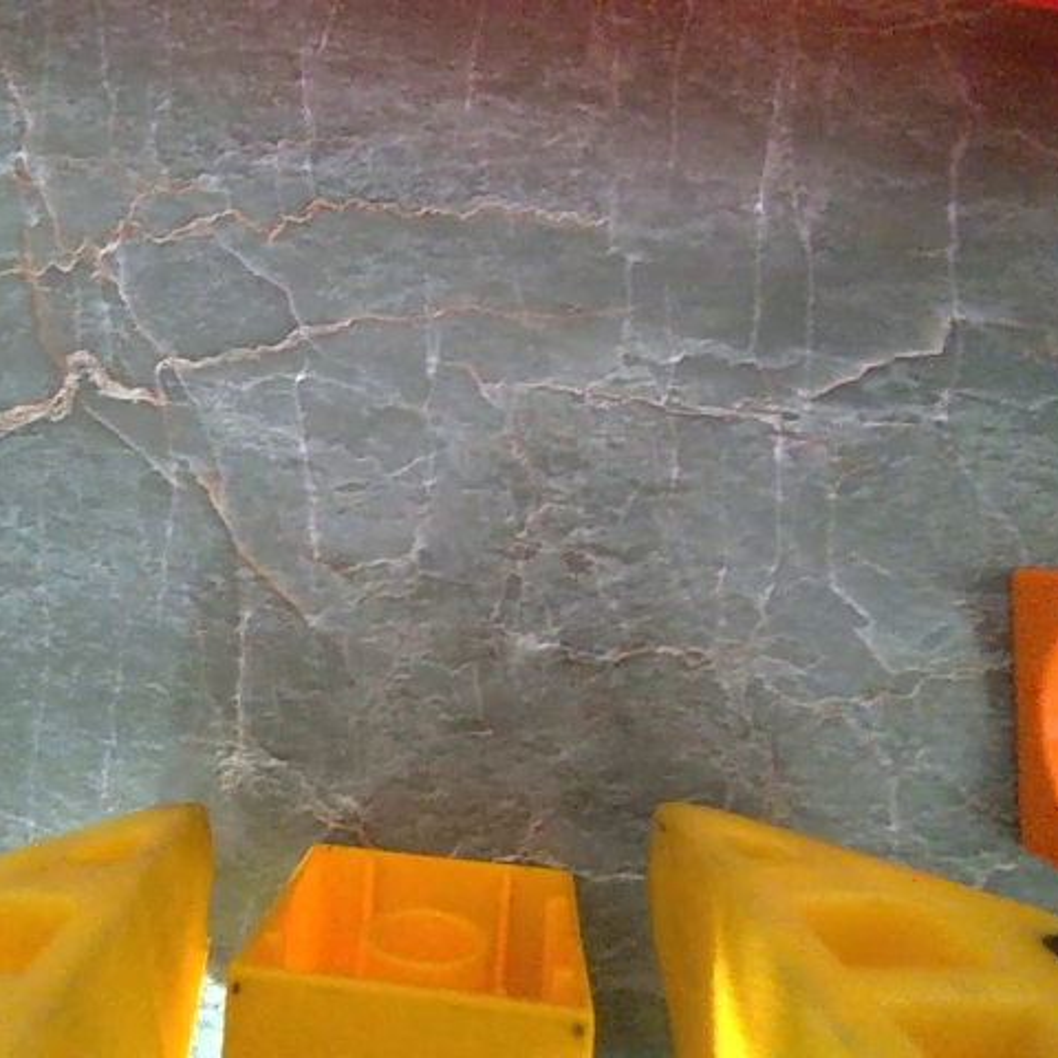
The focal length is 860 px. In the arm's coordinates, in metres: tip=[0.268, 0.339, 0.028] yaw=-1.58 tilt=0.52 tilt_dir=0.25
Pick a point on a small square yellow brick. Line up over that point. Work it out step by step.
Small square yellow brick: at (408, 970)
Where the gripper would land: (433, 840)
Offset right in the image ≈ 0.000 m
Offset up in the image ≈ -0.006 m
Image right, in the arm's axes = (cos(yaw), sin(yaw)) = (cos(-1.58), sin(-1.58)) = (-0.009, -1.000)
Image up, in the arm's axes = (-sin(yaw), cos(yaw)) = (1.000, -0.009)
Move = offset right × image right + offset up × image up = 0.000 × (-0.009, -1.000) + (-0.006) × (1.000, -0.009) = (-0.006, 0.000) m
New position = tip + move = (0.268, 0.339) + (-0.006, 0.000) = (0.262, 0.339) m
Length of the move = √((-0.006)² + 0.000²) = 0.006 m
Already lined up (within 0.02 m)? 0.006 < 0.02, so yes
